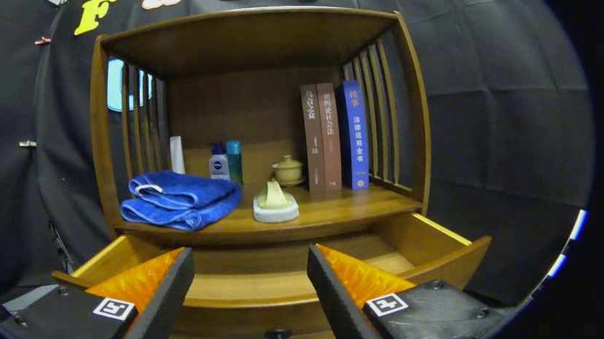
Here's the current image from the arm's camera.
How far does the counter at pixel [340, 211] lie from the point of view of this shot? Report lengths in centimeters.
40.1 centimeters.

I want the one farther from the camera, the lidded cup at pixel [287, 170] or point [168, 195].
The lidded cup at pixel [287, 170].

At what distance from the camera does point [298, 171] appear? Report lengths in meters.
0.598 meters.

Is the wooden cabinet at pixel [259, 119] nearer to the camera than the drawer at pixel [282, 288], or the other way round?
The drawer.

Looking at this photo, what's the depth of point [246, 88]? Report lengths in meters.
0.637 meters.

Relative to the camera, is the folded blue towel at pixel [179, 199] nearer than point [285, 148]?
Yes.

